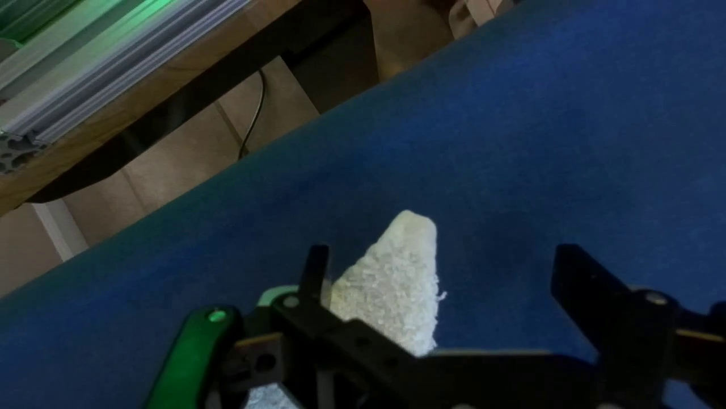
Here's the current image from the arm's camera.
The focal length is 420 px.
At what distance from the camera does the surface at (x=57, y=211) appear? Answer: 41.5 inches
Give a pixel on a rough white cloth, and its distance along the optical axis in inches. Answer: (x=397, y=289), 6.2 inches
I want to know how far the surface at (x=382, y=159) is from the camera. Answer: 7.2 inches
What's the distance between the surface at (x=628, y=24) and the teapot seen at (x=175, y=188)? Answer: I don't see the teapot anywhere in the frame.
